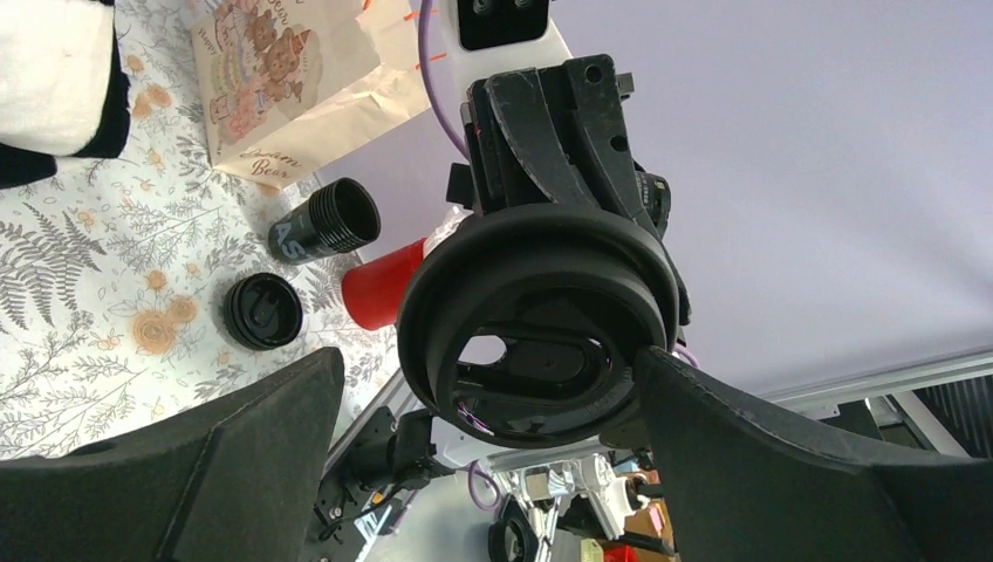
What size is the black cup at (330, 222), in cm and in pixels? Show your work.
Actual size ≈ 15.1 cm
Endpoints: (271, 252), (373, 201)
Apparent size = √((373 - 271)² + (252 - 201)²) = 114 px
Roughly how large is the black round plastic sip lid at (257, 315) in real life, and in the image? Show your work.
Actual size ≈ 8.3 cm
Endpoints: (228, 330), (296, 296)
Apparent size = √((296 - 228)² + (330 - 296)²) = 76 px
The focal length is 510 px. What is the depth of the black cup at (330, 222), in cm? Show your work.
Depth = focal length · actual size / apparent size = 510 · 15.1 / 114 = 67.6 cm
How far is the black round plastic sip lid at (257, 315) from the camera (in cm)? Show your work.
Depth = focal length · actual size / apparent size = 510 · 8.3 / 76 = 55.7 cm
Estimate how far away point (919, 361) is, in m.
0.774
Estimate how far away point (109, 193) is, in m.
0.500
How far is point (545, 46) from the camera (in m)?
0.229
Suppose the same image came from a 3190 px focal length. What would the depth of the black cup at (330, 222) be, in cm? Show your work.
Depth = focal length · actual size / apparent size = 3190 · 15.1 / 114 = 422.5 cm
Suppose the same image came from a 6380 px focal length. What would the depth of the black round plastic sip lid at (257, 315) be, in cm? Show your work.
Depth = focal length · actual size / apparent size = 6380 · 8.3 / 76 = 696.8 cm
